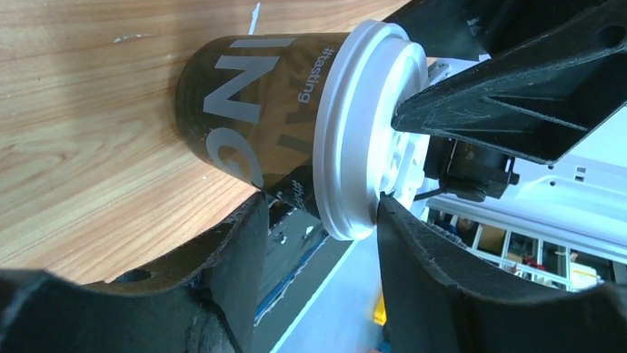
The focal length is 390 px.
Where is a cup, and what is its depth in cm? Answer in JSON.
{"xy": [288, 96], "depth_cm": 14.0}
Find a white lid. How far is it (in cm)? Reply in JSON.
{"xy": [368, 156], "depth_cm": 12.8}
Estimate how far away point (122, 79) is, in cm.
15.8
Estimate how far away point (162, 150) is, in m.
0.184
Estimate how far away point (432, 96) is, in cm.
15.3
